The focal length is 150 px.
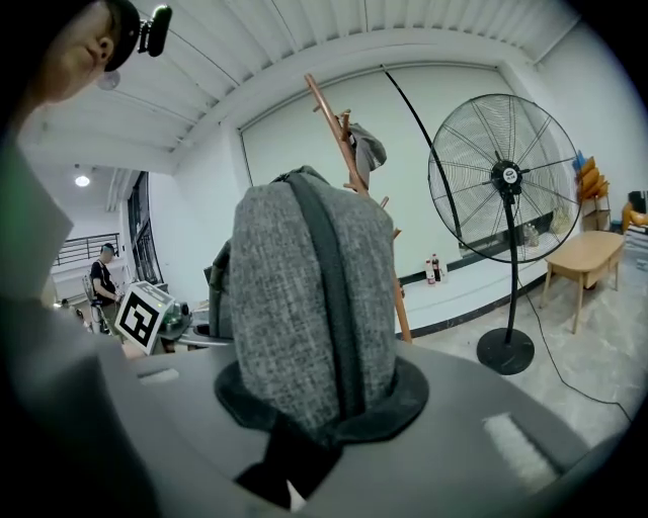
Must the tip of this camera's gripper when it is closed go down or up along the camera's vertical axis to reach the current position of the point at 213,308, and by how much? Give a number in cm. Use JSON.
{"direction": "down", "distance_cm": 2.6}

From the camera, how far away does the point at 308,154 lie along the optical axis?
127.3 centimetres

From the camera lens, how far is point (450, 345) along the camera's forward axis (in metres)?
0.869

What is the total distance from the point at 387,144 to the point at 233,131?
1668mm

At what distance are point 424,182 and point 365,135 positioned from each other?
983 mm

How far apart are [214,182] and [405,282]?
2154mm

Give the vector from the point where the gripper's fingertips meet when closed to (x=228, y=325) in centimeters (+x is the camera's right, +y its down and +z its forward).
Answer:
(-14.2, 5.3, 9.2)

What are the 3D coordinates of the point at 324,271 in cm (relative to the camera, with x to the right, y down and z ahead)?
(-0.1, 0.6, 6.0)

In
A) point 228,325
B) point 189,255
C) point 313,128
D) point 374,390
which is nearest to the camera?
point 374,390

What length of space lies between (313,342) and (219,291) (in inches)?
8.25

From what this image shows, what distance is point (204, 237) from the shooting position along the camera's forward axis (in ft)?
4.817

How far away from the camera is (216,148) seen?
1.260 metres

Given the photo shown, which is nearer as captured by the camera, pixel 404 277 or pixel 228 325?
pixel 228 325

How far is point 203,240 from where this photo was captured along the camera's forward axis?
4.857ft

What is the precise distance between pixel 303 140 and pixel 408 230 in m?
1.280

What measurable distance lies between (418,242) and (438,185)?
63.0cm

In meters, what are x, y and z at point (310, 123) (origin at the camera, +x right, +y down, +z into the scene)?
(-0.151, -1.285, 1.209)

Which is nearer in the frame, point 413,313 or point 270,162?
point 413,313

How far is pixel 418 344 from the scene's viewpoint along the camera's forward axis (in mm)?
1025

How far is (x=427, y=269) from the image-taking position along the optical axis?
1103 mm

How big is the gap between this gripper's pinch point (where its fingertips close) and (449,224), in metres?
0.870

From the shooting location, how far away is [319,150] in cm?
124.2

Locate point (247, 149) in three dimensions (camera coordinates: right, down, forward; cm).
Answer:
(-88.9, -121.4, 141.6)

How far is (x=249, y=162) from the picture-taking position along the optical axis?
4.715 feet

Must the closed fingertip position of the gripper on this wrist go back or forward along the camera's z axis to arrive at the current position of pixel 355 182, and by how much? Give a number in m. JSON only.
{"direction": "forward", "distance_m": 0.361}

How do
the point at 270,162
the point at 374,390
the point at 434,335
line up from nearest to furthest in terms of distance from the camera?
the point at 374,390 < the point at 434,335 < the point at 270,162

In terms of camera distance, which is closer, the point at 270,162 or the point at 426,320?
the point at 426,320
